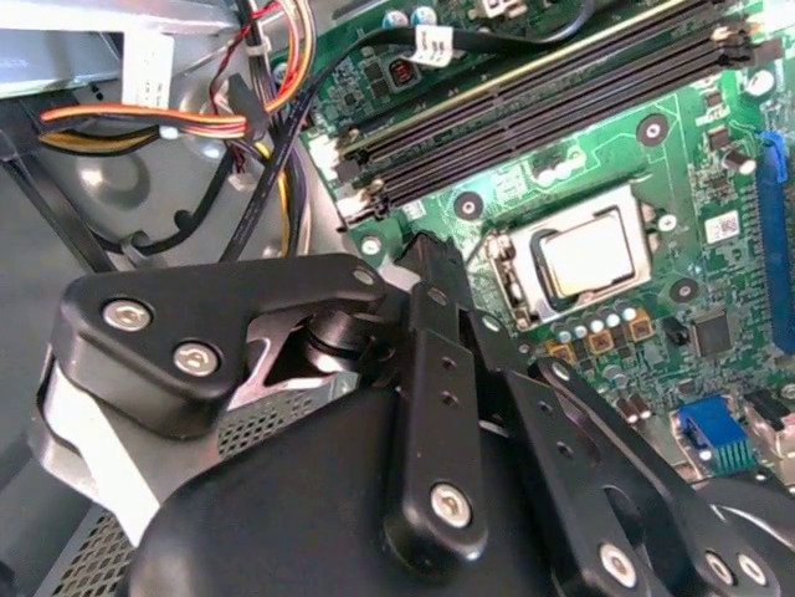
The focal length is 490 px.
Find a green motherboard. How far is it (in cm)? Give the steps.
Pixel: (661, 115)
Endpoints: (339, 211), (786, 211)
Apparent size = 786 - 339 = 447 px
Real size: about 17.4 cm
Distance = focal length * real size / apparent size = 490 * 17.4 / 447 = 19.1 cm
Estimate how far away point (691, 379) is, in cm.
24.2
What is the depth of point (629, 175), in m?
0.196
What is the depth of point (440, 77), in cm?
17.6
